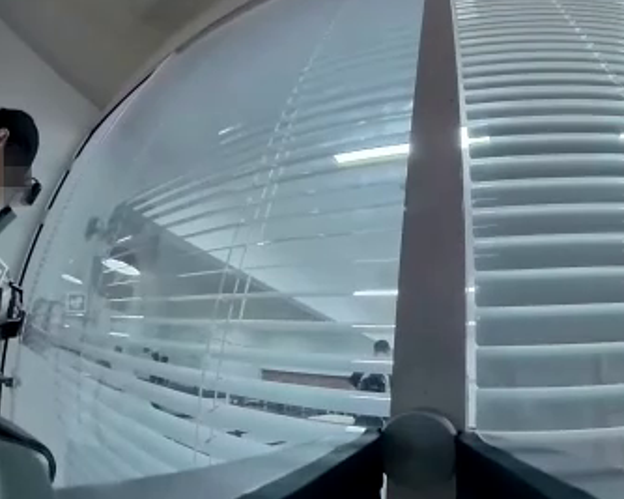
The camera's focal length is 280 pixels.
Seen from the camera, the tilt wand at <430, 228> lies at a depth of 5.3 in.
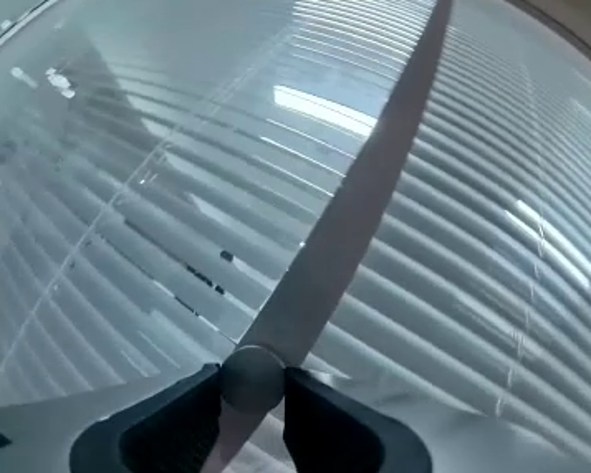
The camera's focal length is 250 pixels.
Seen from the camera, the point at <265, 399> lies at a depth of 4.1 in.
